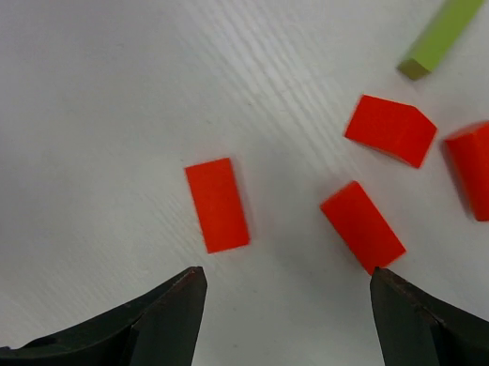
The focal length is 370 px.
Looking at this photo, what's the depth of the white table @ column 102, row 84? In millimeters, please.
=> Looks like 200 millimeters.
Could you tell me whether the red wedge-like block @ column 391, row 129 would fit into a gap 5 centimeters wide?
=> Yes.
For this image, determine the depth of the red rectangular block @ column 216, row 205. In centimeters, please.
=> 20.4 centimeters from the camera.
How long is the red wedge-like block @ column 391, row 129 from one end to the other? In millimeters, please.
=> I'd guess 47 millimeters.
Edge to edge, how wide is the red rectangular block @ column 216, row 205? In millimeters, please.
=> I'd estimate 25 millimeters.
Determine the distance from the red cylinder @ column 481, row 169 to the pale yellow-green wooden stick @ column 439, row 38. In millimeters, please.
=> They're about 68 millimeters apart.
